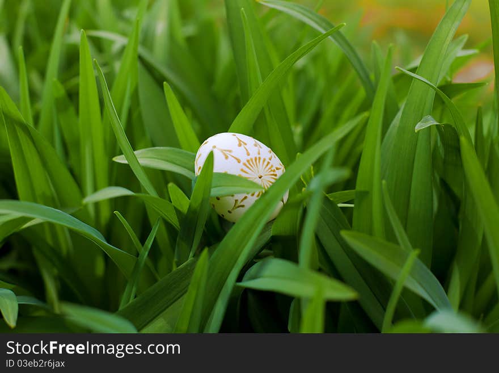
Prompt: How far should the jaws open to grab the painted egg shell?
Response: about 42 millimeters

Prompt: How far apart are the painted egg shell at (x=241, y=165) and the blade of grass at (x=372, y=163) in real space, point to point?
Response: about 70 millimeters

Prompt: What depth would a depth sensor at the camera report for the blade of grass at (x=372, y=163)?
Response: about 356 millimeters

